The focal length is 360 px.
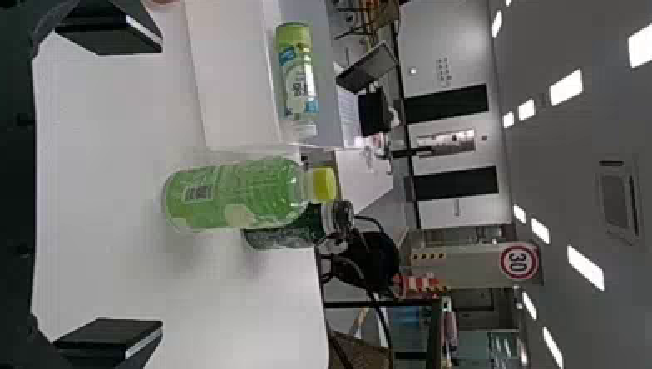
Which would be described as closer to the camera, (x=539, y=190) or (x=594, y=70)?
(x=594, y=70)

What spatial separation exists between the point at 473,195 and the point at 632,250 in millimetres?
5006

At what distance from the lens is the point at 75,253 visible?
0.809ft

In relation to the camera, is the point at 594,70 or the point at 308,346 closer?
the point at 308,346

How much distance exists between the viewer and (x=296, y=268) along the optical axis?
579 mm

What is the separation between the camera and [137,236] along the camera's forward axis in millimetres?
296

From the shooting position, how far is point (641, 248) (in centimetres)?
320.6

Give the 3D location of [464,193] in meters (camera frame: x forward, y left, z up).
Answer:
(8.374, -3.269, -0.215)

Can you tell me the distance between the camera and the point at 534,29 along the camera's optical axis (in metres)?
5.428

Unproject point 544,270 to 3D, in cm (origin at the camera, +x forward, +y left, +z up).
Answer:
(651.1, -405.4, -158.9)

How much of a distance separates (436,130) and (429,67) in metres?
1.417

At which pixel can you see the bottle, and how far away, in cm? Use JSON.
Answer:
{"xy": [298, 75], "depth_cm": 58.5}

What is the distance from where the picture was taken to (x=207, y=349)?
359 millimetres

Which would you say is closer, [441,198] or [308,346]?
[308,346]

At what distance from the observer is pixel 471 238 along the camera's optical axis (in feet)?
28.662

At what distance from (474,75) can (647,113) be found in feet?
16.984

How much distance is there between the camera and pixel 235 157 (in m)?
0.446

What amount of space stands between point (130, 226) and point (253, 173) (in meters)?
0.105
